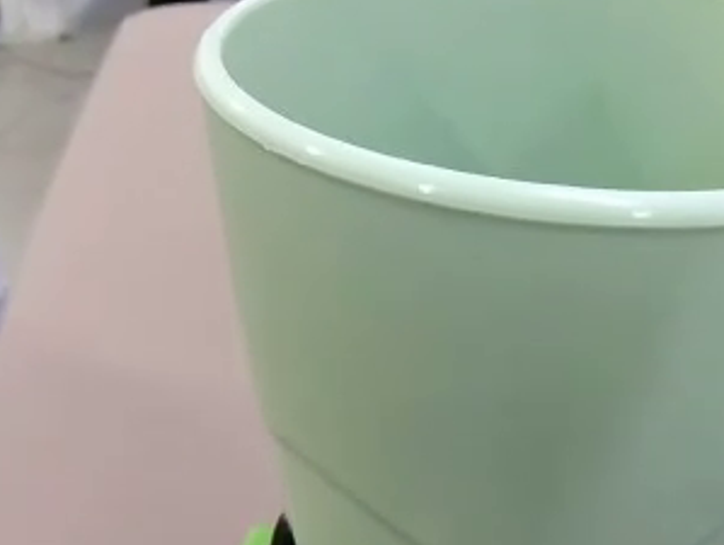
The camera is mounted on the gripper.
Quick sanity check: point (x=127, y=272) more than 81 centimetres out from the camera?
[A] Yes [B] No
B
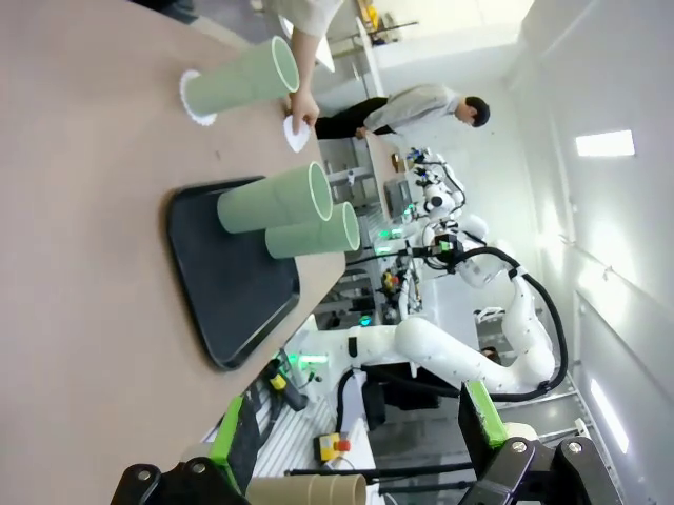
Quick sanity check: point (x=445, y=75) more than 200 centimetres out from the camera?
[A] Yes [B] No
A
